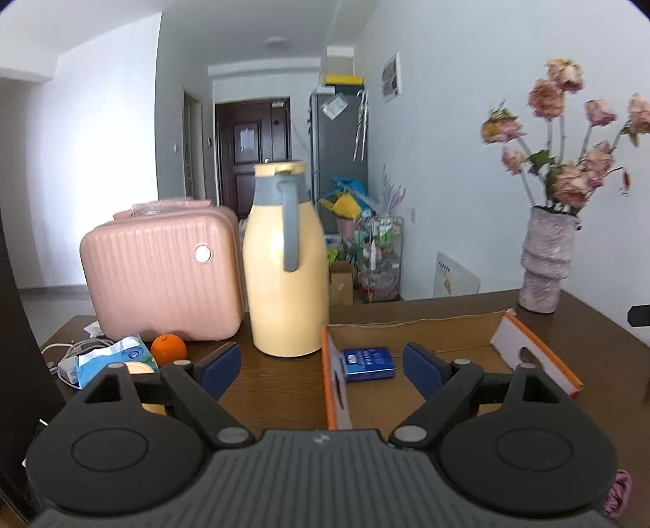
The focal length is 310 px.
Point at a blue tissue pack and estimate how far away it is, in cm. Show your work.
Pixel: (369, 364)
Edge pixels: (345, 366), (393, 361)
Span in pixels = sqrt((393 - 345)^2 + (366 - 361)^2) = 48 px
True span ≈ 7.3 cm
Depth = focal length * true span / span in pixels = 310 * 7.3 / 48 = 47.1 cm
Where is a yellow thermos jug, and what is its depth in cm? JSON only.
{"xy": [287, 260], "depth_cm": 42.1}
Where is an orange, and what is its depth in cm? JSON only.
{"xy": [169, 349], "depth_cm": 44.2}
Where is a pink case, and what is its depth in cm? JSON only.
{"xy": [163, 276], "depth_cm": 46.5}
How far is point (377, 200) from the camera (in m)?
2.739
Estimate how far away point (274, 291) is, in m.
0.460
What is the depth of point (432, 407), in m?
0.069
